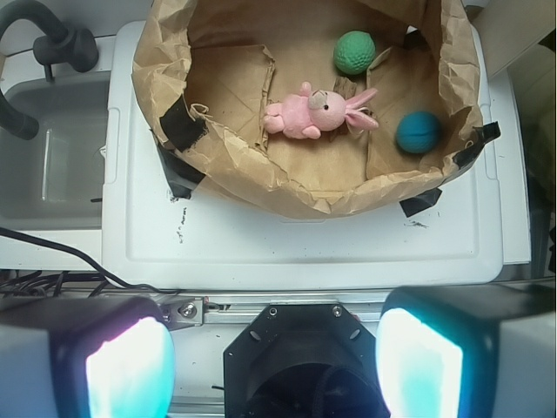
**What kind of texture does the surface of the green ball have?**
Bumpy and dimpled

**Tell me if pixel <397, 175> is nearer to the camera than 30cm. Write 1 for yes and 0 for no.**
1

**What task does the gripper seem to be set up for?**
Picking toys from a paper bag

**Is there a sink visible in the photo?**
Yes, there is a grey sink on the left side.

